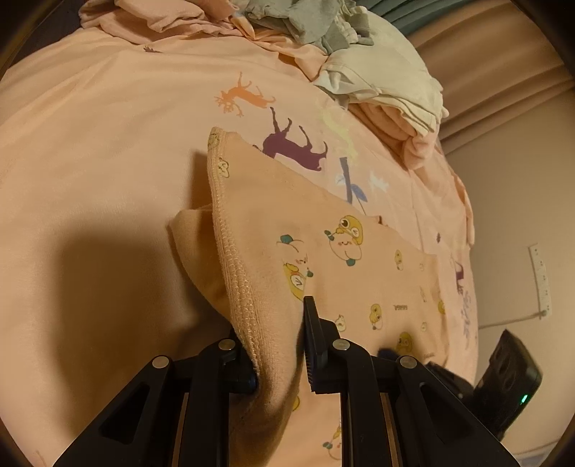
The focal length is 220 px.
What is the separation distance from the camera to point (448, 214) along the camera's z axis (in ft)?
1.77

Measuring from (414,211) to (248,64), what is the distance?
367 mm

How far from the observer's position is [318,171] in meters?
0.22

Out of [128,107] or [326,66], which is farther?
[326,66]

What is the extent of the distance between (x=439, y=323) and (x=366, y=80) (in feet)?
1.31

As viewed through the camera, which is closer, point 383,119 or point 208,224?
point 208,224

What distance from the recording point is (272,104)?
8.24 inches

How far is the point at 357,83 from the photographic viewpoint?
27.6cm

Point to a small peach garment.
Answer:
(359, 280)

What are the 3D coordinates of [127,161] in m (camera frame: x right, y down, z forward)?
(-0.098, -0.052, 0.103)

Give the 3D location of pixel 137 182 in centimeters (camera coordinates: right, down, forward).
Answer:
(-8.8, -3.8, 10.5)

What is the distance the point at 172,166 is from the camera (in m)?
0.12

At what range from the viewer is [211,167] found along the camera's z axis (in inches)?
4.81

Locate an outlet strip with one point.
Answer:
(539, 276)

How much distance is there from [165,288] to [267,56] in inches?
13.51

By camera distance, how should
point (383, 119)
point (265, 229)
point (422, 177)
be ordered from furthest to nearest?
1. point (422, 177)
2. point (383, 119)
3. point (265, 229)

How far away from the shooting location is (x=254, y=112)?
18.9 centimetres

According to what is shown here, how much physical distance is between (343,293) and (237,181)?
0.11 metres

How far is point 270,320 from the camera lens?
0.291ft
